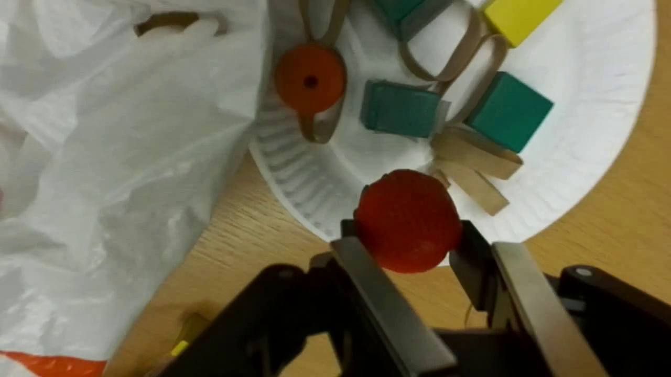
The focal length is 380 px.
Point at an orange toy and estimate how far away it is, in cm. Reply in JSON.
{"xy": [311, 67], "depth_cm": 19.5}
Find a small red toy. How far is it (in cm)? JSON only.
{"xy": [406, 216], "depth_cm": 15.1}
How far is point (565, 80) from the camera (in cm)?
22.2
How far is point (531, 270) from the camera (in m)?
0.122
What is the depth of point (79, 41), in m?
0.183
